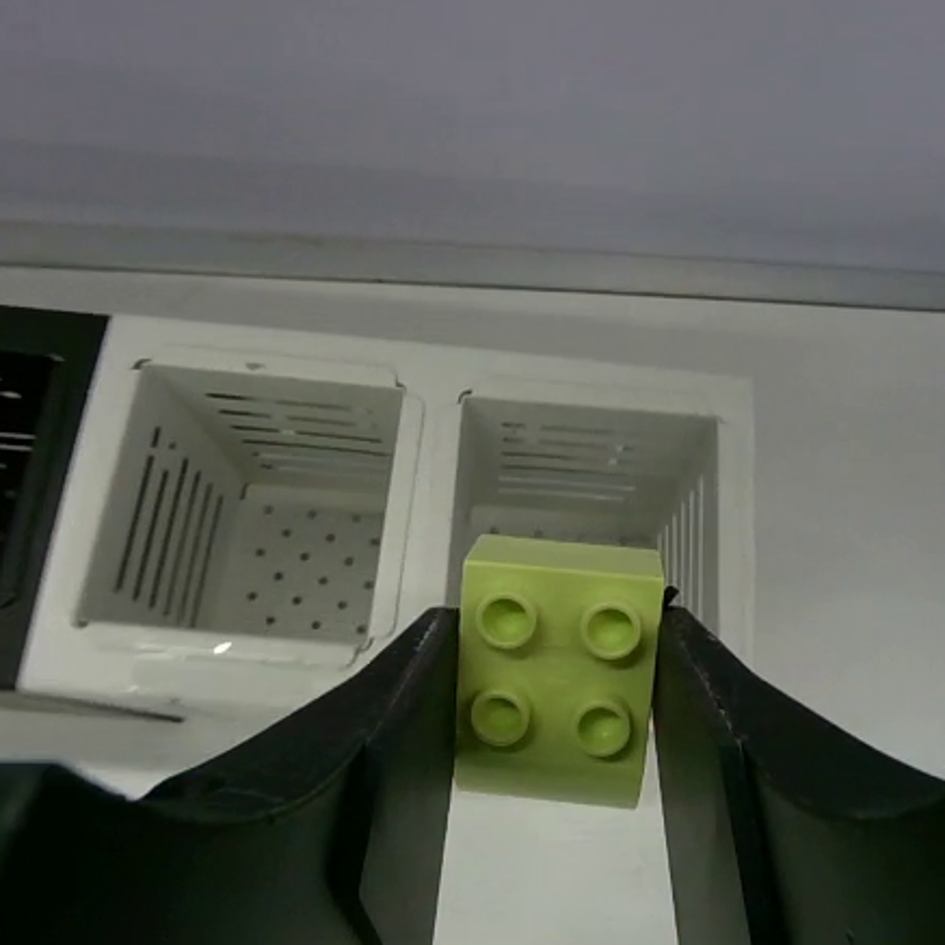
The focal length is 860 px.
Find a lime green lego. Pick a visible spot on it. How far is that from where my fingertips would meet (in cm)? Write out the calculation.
Where the fingertips would meet: pixel (553, 624), depth: about 14.9 cm
Lime green lego: pixel (556, 617), depth: about 12.9 cm
Ahead = object depth - fingertip depth = 12.9 - 14.9 = -2.0 cm
Right of the fingertips: about 0.1 cm
Down from the fingertips: about -0.4 cm
Distance = sqrt(ahead^2 + right^2 + down^2) = sqrt((-2.0)^2 + 0.1^2 + (-0.4)^2) = 2.0 cm
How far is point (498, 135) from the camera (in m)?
0.354
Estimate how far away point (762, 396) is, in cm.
39.8
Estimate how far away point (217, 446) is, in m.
0.294
